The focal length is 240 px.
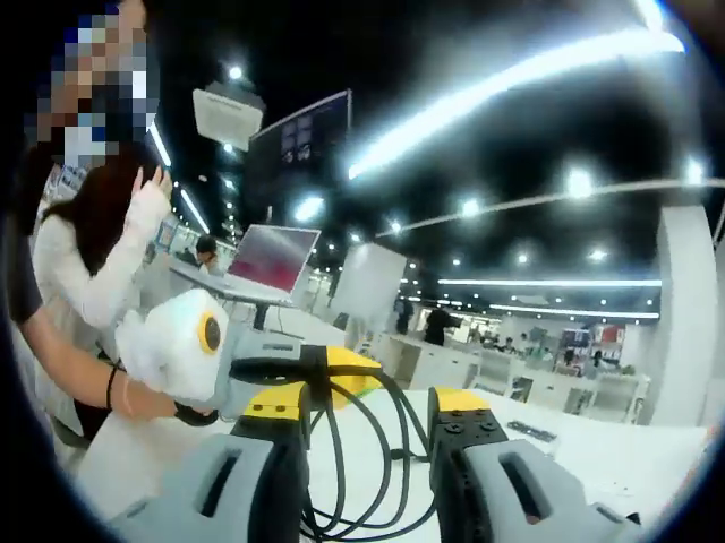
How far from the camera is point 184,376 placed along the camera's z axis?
0.09 metres

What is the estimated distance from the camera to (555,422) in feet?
1.55

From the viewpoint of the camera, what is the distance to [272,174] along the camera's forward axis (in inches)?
31.55

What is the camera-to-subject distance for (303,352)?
0.580 feet

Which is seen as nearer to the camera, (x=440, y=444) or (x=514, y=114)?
(x=440, y=444)

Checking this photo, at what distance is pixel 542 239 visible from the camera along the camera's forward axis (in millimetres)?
3168

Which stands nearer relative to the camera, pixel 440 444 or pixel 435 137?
pixel 440 444

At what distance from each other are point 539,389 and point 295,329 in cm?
223.4

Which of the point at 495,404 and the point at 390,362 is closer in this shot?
the point at 495,404

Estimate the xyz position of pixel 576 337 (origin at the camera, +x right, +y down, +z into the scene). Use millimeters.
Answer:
(3757, 1245, 3250)

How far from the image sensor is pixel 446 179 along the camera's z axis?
2.83 metres

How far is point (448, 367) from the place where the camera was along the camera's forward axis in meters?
2.45

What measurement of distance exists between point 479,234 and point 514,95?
2575 millimetres

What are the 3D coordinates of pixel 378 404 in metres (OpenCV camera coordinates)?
(0.005, 0.322, 0.520)

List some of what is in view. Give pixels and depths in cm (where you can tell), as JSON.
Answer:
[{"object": "desktop", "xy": [611, 459]}, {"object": "white sleeve", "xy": [79, 270]}, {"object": "laptop", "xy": [272, 253], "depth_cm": 74.2}]

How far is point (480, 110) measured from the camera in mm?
1712

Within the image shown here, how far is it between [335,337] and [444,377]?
1320 mm

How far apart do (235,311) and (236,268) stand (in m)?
1.02
